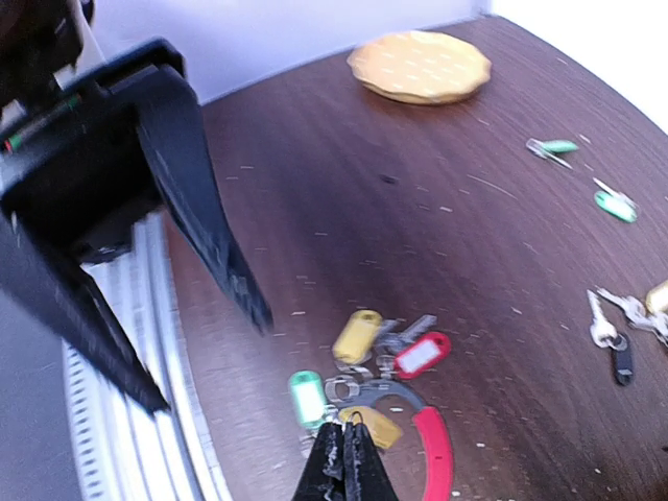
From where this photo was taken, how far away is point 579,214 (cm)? Maybe 31 centimetres.
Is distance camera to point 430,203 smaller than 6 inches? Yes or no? No.
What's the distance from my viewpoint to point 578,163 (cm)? 35 centimetres from the camera.
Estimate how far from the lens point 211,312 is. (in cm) The camera is 32 centimetres from point 211,312.
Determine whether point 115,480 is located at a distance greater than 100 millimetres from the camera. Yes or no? Yes.
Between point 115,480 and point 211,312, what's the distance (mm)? Best guess: 195 millimetres.
